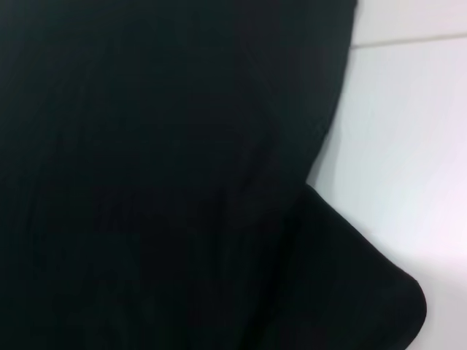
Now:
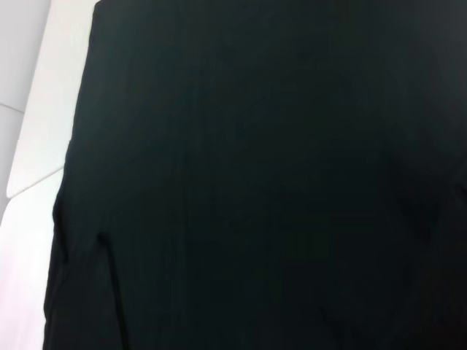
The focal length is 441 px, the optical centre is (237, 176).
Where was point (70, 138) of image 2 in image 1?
out of view
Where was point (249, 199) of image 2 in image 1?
[100, 195]
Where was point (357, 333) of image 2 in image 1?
[144, 330]
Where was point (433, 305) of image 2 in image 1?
[206, 321]
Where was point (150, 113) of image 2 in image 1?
[36, 80]
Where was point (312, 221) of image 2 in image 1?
[145, 230]
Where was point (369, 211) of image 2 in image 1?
[190, 236]
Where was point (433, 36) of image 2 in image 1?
[282, 120]
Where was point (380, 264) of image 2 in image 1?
[182, 280]
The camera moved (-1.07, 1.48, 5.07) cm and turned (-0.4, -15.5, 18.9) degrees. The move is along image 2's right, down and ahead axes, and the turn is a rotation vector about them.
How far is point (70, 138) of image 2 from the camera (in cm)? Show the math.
In image 1: out of view, so can't triangulate
Depth ≈ 62.7 cm
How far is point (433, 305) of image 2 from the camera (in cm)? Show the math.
In image 1: (206, 321)
Lens distortion: small
Without the rotation = (206, 321) rotated by (0.4, 15.5, -18.9) degrees = (375, 305)
Parallax in x = 375 − 433 = -58 px
Pixels from centre = 375 − 237 = 138 px
Depth = (focal length × move right − pixels from centre × move ahead) ÷ parallax = (441 × (-1.07) − 138 × 5.07) ÷ (-58) = (-471.87 − 699.66) ÷ (-58) = -1171.53 ÷ (-58) = 20.2 cm
